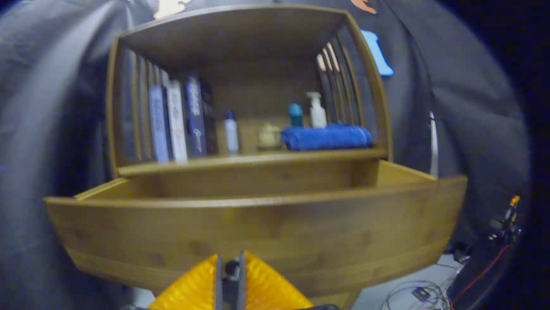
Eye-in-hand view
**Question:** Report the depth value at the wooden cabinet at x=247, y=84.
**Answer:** Approx. 66.2 cm.

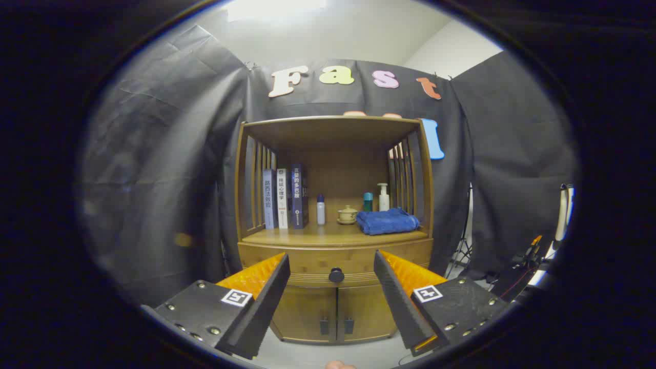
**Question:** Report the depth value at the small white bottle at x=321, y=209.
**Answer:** Approx. 63.8 cm.

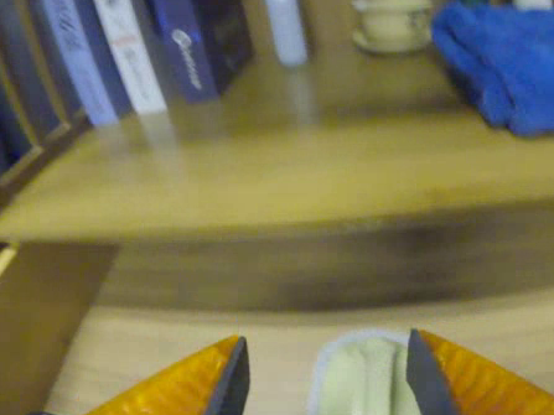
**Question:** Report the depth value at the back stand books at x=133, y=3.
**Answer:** Approx. 28.9 cm.

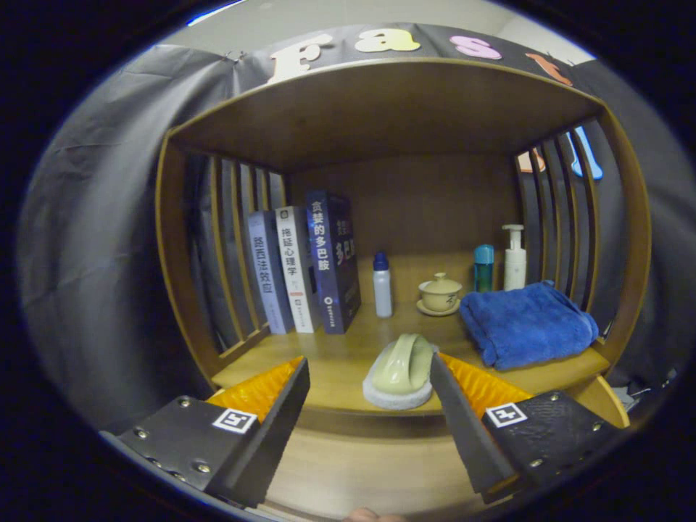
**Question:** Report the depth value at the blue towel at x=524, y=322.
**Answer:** Approx. 22.0 cm.

